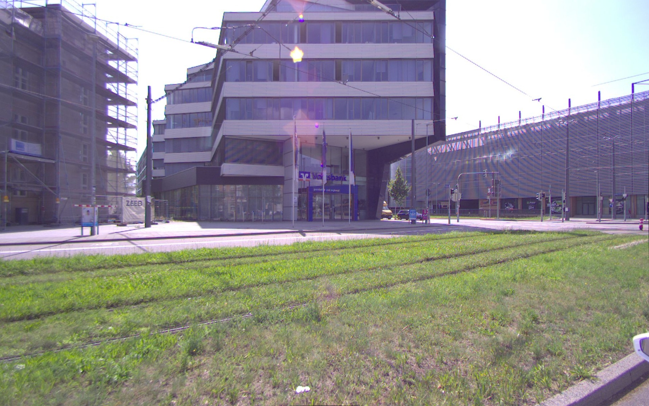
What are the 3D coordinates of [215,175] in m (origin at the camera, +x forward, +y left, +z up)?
(35.48, 11.89, 3.02)

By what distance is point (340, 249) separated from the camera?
10.7 meters

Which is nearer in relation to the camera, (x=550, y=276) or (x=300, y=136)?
(x=550, y=276)

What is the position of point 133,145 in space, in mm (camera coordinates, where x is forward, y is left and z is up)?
(30723, 17841, 5263)

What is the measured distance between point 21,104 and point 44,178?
5.50 m

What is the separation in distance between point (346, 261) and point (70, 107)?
1090 inches

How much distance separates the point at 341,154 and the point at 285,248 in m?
36.0

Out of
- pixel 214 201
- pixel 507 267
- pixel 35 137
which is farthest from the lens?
pixel 214 201

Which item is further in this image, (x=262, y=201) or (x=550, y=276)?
(x=262, y=201)

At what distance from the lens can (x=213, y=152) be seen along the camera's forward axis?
44248 millimetres

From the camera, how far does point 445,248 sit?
1086cm

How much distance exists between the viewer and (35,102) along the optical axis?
78.4ft

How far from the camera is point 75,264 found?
7.95m

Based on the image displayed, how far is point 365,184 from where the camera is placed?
4131cm

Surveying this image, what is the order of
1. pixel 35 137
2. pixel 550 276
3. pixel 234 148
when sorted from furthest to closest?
1. pixel 234 148
2. pixel 35 137
3. pixel 550 276

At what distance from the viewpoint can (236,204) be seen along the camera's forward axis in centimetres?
3595

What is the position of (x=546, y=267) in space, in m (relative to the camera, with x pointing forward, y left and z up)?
(7.46, -4.93, -1.34)

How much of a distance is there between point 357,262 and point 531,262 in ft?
13.4

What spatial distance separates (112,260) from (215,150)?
3551 centimetres

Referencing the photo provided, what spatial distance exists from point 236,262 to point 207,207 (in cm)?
2969

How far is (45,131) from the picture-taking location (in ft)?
79.0

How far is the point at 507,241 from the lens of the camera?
13.1m

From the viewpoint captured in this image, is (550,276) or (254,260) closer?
(550,276)
